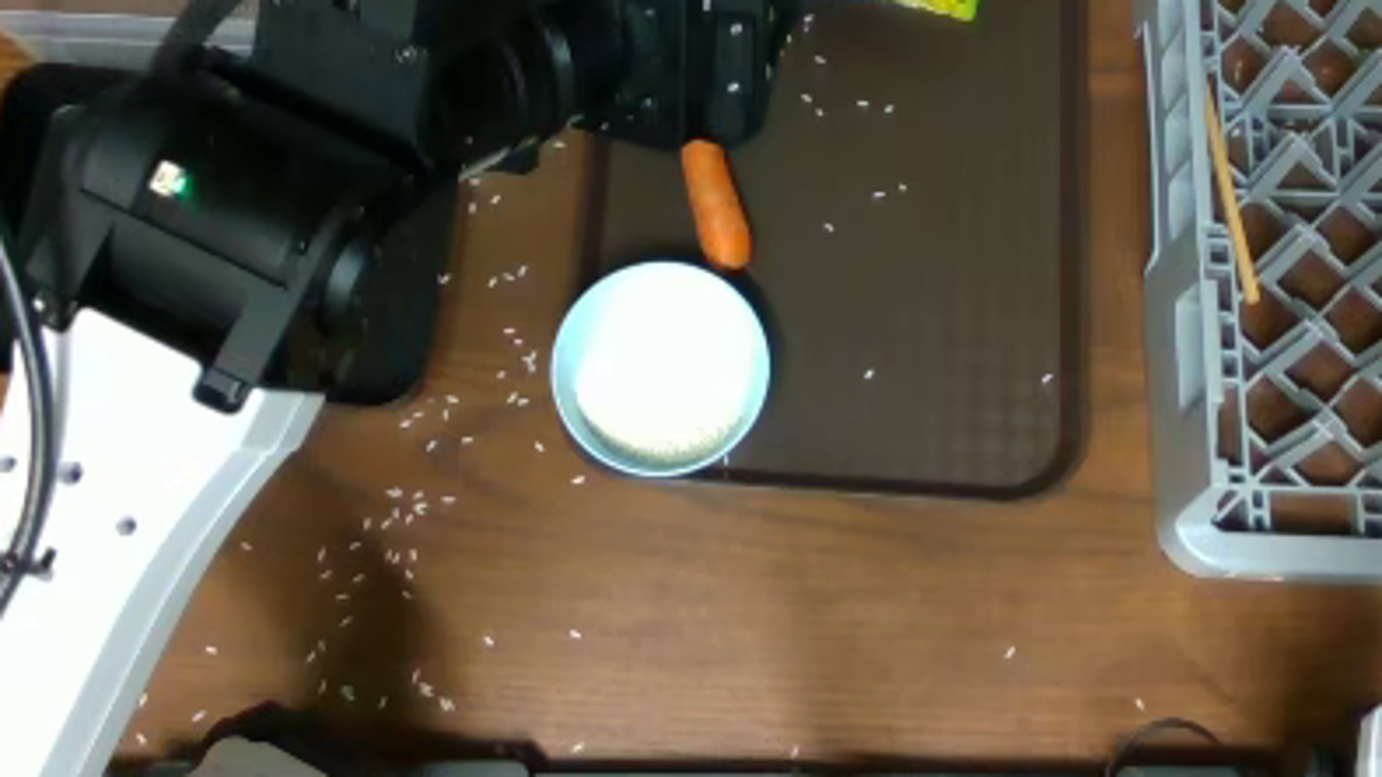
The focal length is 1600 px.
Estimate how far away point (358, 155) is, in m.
0.401
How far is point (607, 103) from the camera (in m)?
0.540
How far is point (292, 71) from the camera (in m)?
0.431
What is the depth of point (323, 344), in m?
0.411
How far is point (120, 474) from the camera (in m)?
0.380
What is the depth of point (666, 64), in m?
0.522
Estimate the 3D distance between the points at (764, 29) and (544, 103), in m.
0.082
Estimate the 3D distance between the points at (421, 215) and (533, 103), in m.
0.080
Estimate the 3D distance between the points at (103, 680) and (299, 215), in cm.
12.4
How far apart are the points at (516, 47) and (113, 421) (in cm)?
16.2
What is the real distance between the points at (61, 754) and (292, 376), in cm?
10.5
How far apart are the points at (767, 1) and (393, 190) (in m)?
0.164
